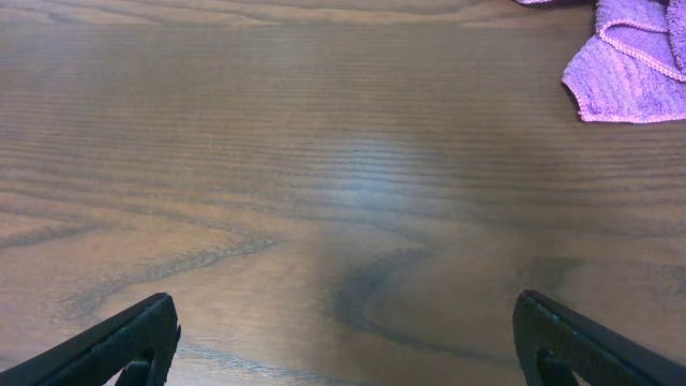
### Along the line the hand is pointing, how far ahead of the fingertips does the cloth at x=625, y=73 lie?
That'd be 0.162 meters.

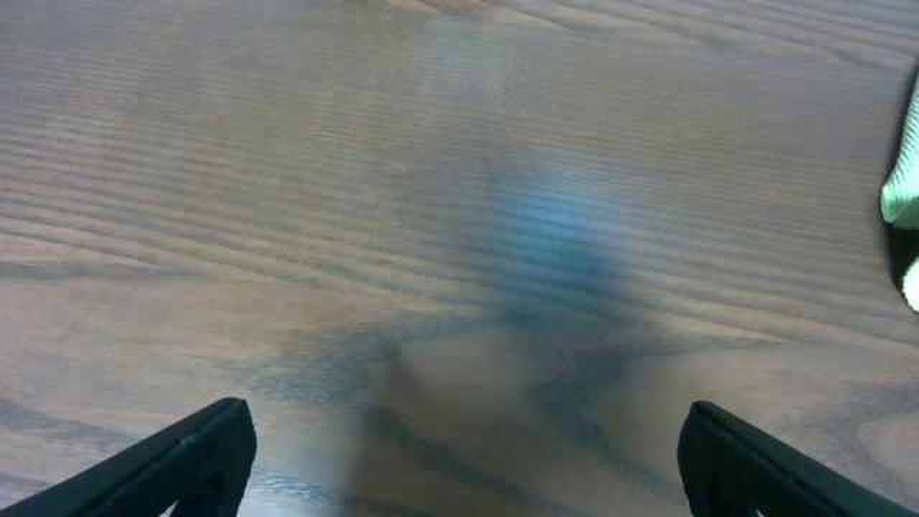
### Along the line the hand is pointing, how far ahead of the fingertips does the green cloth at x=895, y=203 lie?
That'd be 0.148 meters.

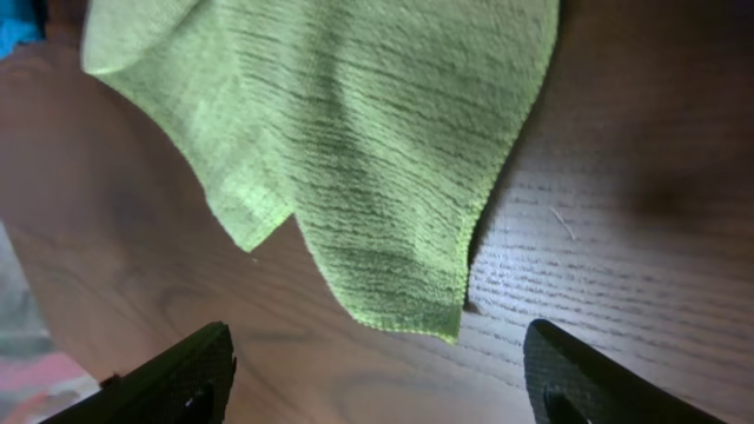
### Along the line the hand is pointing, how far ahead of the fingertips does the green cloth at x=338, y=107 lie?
That'd be 0.066 meters.

